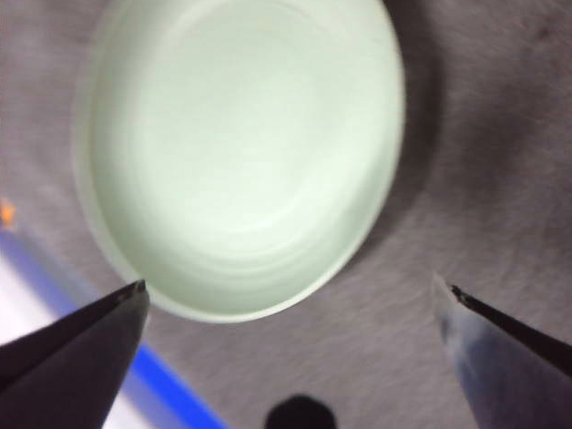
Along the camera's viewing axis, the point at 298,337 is 221 mm out.
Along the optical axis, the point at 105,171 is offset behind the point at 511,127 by 95 mm.
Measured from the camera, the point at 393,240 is 192 mm away.
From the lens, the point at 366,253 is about 199 mm away.
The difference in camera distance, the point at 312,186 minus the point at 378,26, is 31 mm.
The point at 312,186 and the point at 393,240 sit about 47 mm from each other.
